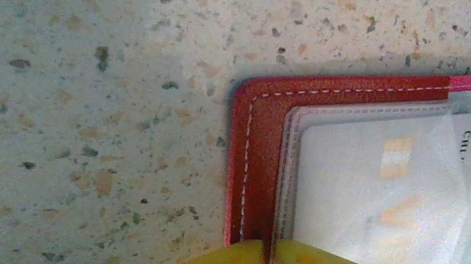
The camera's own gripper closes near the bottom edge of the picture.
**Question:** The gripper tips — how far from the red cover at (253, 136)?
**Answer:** 0.035m

